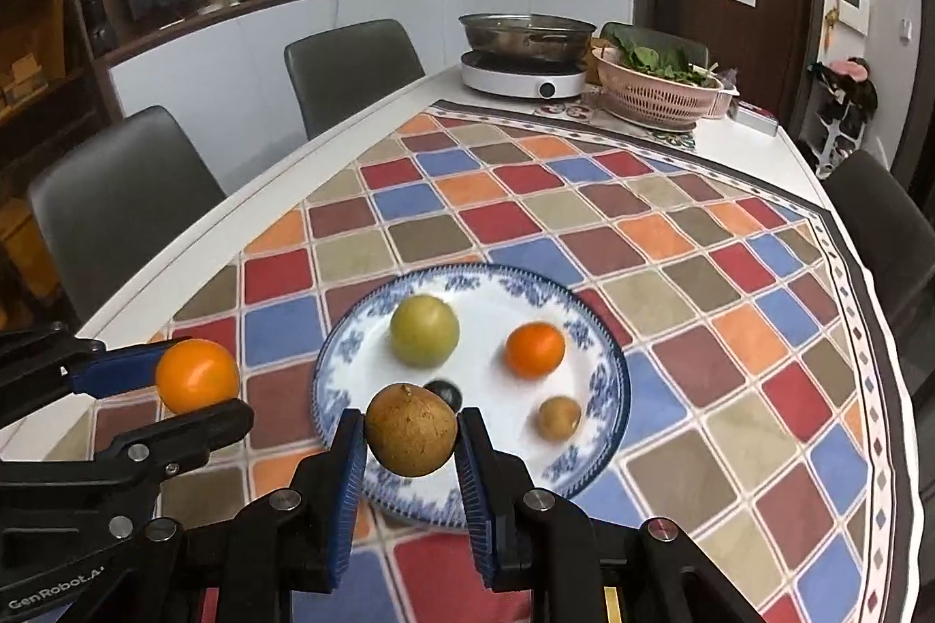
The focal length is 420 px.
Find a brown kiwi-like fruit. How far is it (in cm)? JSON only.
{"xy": [409, 424], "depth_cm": 10.9}
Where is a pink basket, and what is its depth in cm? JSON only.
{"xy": [662, 101], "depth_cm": 51.7}
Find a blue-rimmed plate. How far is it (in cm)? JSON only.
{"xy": [492, 298], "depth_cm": 33.4}
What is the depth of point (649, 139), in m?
0.562
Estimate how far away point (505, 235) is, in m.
0.402
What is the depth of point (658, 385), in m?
0.267
